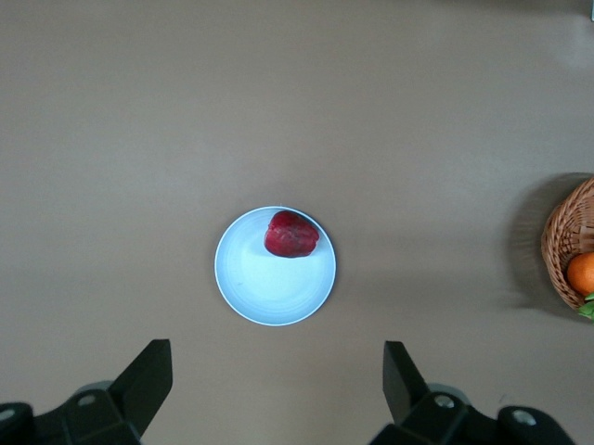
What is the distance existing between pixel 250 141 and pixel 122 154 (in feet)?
0.710

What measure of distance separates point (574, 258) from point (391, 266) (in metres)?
0.282

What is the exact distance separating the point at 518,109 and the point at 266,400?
25.78 inches

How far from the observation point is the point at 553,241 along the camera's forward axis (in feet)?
1.764

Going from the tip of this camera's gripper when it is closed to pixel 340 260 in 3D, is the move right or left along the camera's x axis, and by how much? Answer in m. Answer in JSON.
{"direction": "right", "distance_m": 0.079}

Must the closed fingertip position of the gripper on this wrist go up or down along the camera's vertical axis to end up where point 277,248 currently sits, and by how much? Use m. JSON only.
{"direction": "up", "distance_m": 0.028}

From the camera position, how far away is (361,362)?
0.622 m

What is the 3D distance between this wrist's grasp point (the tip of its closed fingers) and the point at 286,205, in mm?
454

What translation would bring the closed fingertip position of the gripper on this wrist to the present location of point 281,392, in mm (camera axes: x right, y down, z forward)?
(-22, 229, 463)

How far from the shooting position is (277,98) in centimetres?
59.6

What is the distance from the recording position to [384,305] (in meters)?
0.616

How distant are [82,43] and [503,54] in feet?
2.290

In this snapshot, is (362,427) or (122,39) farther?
(362,427)

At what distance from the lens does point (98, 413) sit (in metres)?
0.100

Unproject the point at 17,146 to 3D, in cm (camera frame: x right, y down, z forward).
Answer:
(-47.9, -13.5, 60.5)

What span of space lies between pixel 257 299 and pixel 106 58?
47.6 centimetres

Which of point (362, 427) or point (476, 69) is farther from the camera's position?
point (362, 427)

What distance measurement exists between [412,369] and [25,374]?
75.6cm

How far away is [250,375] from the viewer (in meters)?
0.626

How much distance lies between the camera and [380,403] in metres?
0.626

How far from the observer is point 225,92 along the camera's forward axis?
59.6 cm

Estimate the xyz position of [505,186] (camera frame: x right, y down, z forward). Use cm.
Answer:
(34.6, -6.7, 60.2)

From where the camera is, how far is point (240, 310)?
0.601 meters

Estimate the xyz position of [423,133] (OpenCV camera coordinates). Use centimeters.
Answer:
(20.6, -15.5, 59.8)
